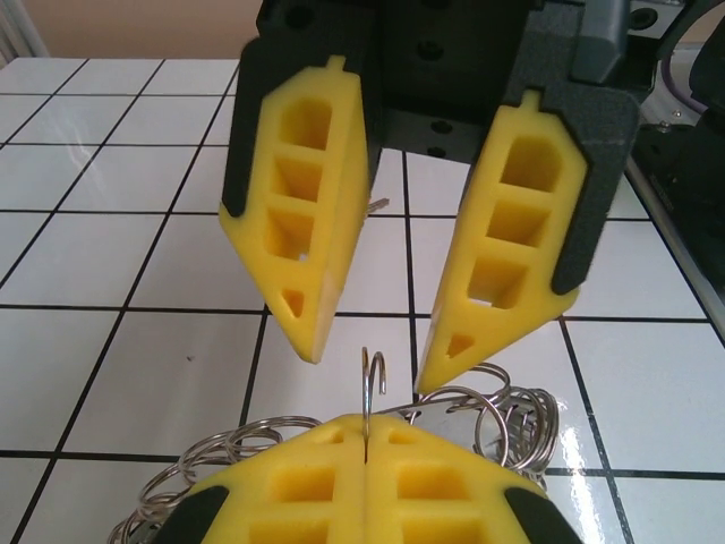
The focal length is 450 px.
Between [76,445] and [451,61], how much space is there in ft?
0.895

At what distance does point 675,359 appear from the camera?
27.9cm

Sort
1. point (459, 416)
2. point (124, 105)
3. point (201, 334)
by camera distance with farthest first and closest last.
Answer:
point (124, 105) → point (201, 334) → point (459, 416)

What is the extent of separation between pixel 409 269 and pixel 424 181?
105 mm

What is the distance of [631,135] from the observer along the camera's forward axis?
0.279 ft

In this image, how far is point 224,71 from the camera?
1.791 feet

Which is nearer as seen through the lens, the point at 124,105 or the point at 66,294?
the point at 66,294

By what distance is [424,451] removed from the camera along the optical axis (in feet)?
0.245

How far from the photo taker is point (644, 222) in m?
0.360

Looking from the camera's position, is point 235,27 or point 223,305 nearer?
point 223,305

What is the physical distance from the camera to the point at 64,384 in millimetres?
273

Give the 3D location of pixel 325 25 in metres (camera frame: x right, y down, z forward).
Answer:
(-0.007, -0.052, 0.094)

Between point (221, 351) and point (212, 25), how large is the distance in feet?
1.630

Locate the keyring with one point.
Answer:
(476, 410)

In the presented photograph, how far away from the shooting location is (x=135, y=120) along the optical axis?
0.473 meters

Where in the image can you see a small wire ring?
[372,380]

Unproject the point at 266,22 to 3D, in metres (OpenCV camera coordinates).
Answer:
(-0.020, -0.054, 0.095)

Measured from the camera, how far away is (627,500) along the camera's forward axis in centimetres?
22.7

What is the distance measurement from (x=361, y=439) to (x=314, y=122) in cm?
6.7
